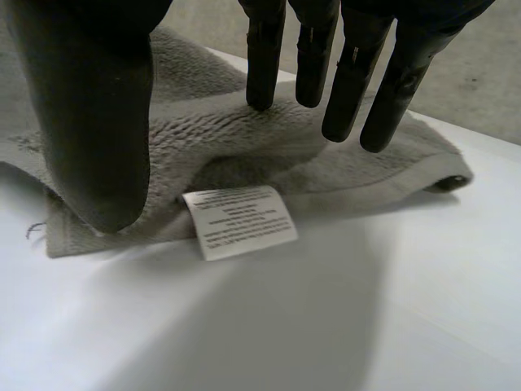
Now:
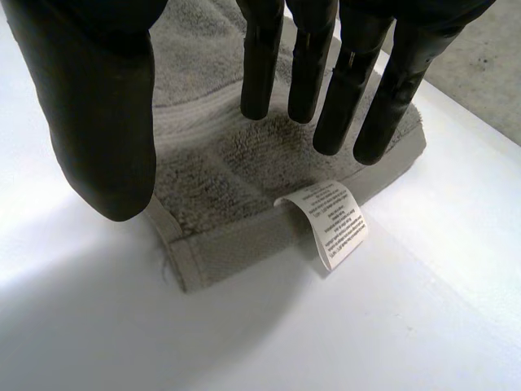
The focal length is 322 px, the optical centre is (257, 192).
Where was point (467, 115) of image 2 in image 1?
[477, 136]
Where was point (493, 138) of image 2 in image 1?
[518, 154]
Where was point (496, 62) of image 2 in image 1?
[486, 78]
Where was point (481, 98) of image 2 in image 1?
[484, 115]
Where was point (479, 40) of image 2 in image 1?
[460, 62]
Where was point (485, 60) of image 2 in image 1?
[474, 79]
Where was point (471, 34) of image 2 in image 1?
[450, 59]
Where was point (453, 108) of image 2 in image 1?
[461, 134]
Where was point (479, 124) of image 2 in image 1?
[495, 142]
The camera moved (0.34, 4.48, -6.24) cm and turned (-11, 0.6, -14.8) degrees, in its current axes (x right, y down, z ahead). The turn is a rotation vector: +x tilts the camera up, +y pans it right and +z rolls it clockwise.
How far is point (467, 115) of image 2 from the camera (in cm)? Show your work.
Same point in image 1: (477, 136)
Lens distortion: small
Without the rotation = (477, 136) rotated by (11, -0.6, 14.8) degrees = (495, 132)
Shift in x = 495 - 467 = 28 px
Pixels from centre = 495 - 257 = 238 px
Depth = (focal length × move right - pixels from centre × move ahead) / shift = (322 × 0.34 - 238 × (-6.24)) / 28 = (109.48 - (-1485.12)) / 28 = 1594.6 / 28 = 56.9 cm
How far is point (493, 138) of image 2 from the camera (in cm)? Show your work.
Same point in image 1: (518, 154)
Lens distortion: small
Without the rotation = (518, 154) rotated by (11, -0.6, 14.8) degrees = (527, 160)
Shift in x = 527 - 493 = 34 px
Pixels from centre = 527 - 257 = 270 px
Depth = (focal length × move right - pixels from centre × move ahead) / shift = (322 × 0.34 - 270 × (-6.24)) / 34 = (109.48 - (-1684.8)) / 34 = 1794.28 / 34 = 52.8 cm
